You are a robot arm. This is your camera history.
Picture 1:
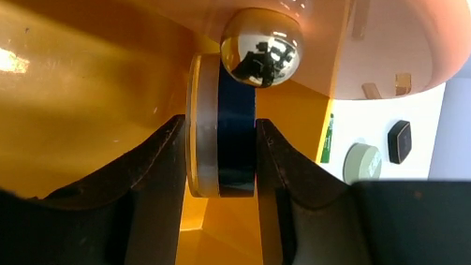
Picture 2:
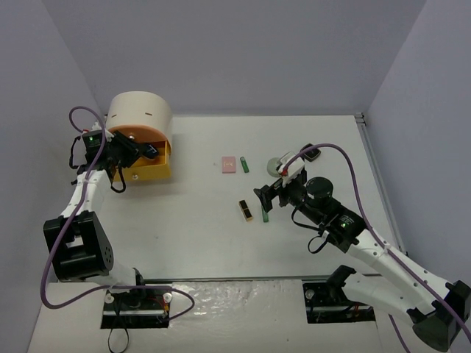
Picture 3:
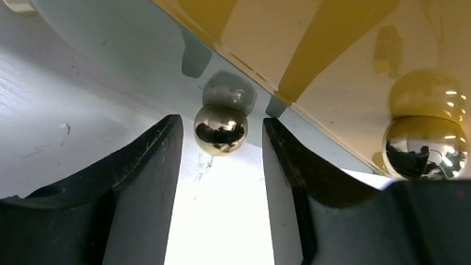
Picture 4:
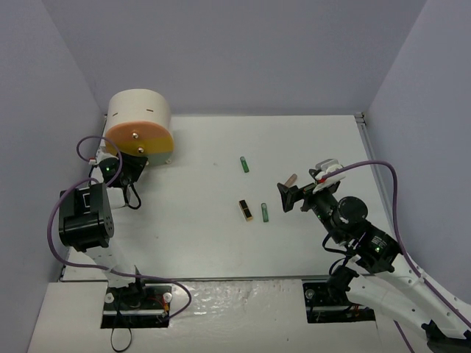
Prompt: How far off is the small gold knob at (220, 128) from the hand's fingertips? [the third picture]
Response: About 0.7 cm straight-line.

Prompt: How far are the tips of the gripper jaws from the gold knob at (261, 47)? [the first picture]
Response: It measures 6.5 cm.

